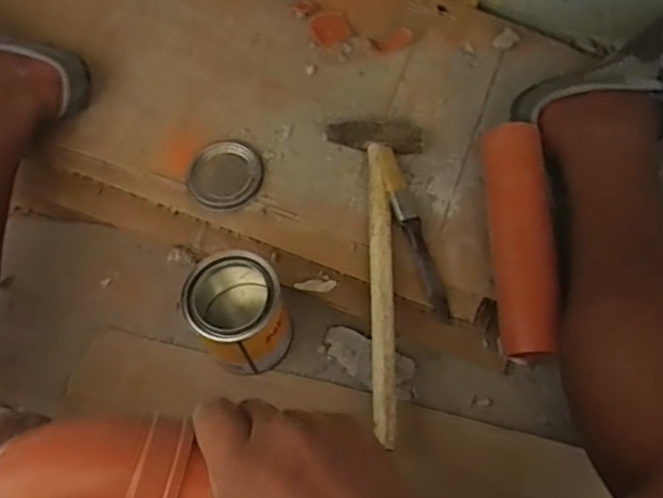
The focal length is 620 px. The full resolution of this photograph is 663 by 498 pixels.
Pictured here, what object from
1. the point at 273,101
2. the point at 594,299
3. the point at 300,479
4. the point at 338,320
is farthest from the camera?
the point at 273,101

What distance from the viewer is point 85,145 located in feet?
2.15

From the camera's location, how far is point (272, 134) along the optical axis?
0.64m

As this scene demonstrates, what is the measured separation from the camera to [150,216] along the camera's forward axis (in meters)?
0.64

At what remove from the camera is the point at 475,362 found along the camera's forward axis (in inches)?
22.58

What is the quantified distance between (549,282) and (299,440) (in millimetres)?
315

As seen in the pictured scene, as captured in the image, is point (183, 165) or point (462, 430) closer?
point (462, 430)

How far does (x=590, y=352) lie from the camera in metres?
0.47

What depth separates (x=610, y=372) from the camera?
445mm

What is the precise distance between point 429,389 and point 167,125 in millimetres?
382

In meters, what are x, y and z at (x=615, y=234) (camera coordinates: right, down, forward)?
(0.229, -0.012, 0.491)

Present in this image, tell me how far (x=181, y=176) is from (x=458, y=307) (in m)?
0.30

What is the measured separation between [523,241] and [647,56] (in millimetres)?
234

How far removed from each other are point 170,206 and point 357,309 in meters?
0.22

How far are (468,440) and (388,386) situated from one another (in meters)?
0.08

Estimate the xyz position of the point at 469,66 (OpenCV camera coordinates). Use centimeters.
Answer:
(15.2, -20.2, 67.6)

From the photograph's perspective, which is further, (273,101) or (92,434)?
(273,101)

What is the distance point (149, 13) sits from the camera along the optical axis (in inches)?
28.42

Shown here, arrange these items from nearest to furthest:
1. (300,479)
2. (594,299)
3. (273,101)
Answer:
(300,479) < (594,299) < (273,101)

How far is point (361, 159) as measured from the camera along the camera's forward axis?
62.6 cm

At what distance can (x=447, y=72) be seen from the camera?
2.204 feet

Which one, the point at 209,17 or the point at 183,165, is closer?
the point at 183,165

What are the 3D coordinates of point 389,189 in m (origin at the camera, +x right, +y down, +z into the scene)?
(0.055, -0.057, 0.591)
